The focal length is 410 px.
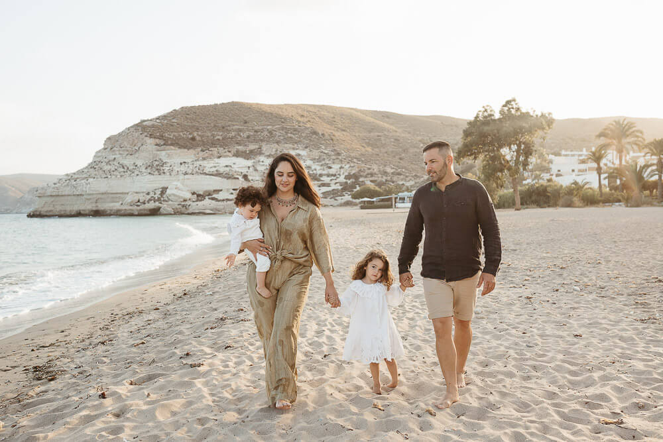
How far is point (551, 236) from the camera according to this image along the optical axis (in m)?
13.9

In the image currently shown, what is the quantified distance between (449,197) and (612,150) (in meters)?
62.8

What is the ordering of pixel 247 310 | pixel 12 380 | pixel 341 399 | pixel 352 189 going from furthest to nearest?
1. pixel 352 189
2. pixel 247 310
3. pixel 12 380
4. pixel 341 399

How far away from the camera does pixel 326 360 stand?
4.44 m

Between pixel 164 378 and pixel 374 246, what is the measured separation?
416 inches

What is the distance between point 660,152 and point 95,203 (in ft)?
236

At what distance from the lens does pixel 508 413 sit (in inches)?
124

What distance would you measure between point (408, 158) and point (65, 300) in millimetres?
70181

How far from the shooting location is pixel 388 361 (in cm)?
352

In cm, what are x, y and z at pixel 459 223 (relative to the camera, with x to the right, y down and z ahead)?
(98, 2, 317)

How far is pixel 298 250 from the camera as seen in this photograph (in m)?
3.23

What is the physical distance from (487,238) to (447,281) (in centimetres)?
46

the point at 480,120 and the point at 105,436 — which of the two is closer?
the point at 105,436

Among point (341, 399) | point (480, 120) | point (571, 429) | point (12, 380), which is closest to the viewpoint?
point (571, 429)

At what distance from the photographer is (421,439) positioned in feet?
9.10

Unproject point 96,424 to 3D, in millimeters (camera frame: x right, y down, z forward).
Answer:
(-1771, 1534, 3121)

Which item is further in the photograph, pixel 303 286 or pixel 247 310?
pixel 247 310

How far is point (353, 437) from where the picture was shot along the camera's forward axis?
2865 mm

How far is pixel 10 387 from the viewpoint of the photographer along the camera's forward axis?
4.40 metres

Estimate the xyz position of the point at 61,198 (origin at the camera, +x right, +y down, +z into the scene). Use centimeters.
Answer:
(-4513, -377, 6919)

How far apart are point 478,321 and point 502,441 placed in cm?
316

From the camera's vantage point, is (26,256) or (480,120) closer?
(26,256)

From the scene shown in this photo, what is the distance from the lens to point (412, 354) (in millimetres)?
4547
